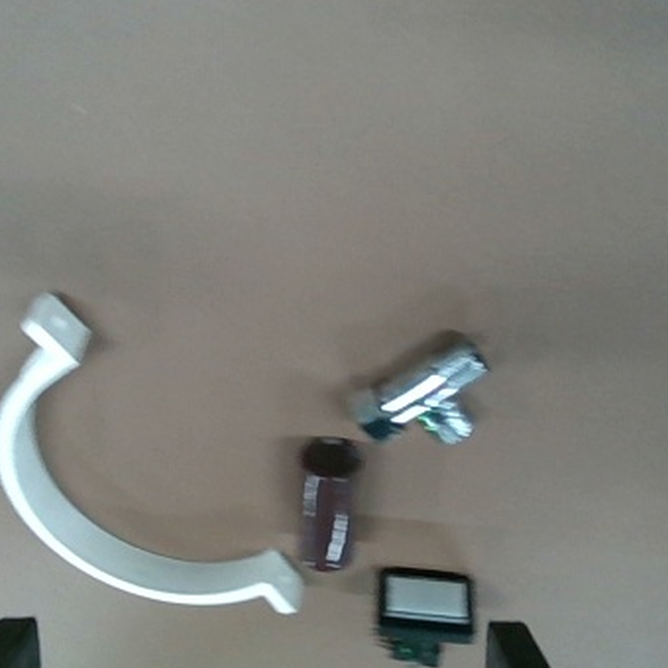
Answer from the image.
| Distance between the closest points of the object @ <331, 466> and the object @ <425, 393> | 22 millimetres |
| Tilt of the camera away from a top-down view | 29 degrees |
